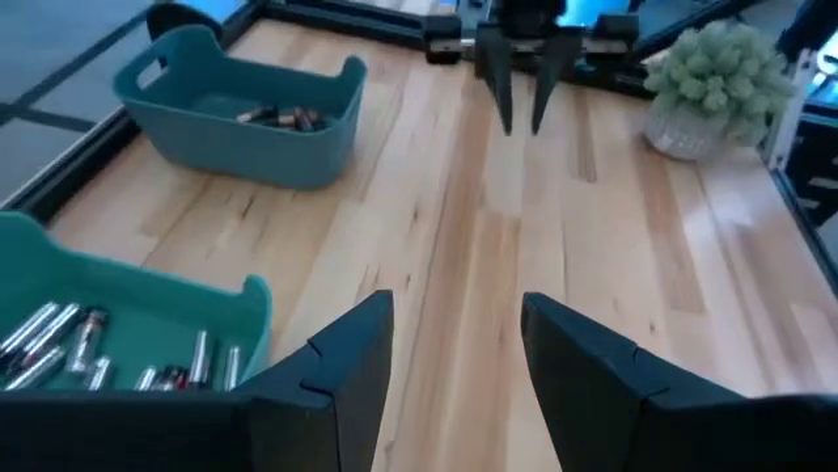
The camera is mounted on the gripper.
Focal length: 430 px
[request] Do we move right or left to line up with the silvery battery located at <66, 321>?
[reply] left
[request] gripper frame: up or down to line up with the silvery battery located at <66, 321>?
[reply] down
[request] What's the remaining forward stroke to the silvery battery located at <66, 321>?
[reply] 16 cm
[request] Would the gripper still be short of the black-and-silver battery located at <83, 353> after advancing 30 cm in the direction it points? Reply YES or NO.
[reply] NO
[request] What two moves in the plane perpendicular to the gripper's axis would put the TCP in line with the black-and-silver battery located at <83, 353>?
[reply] 24 cm to the left, then 11 cm down
